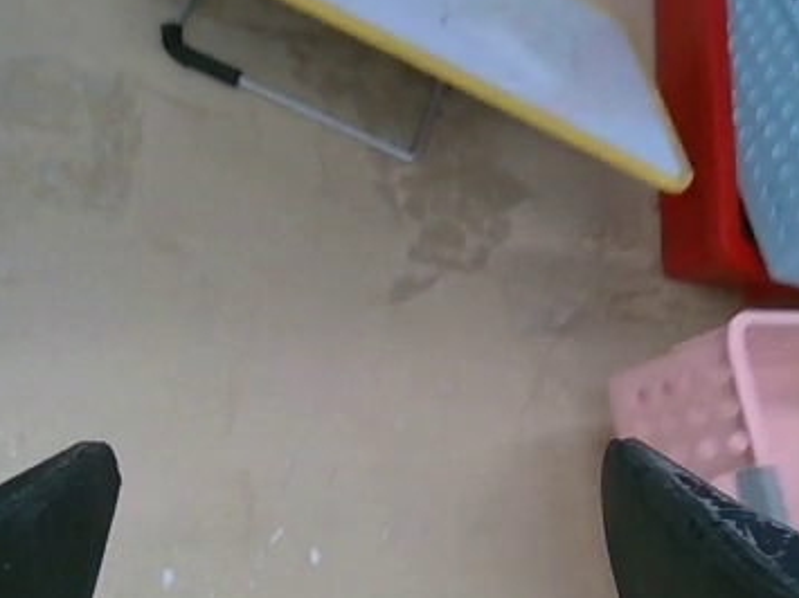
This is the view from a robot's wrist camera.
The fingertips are 29.6 centimeters off the floor.
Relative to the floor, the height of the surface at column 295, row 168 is 0.0 centimeters.
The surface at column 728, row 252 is 7.9 centimeters above the floor.
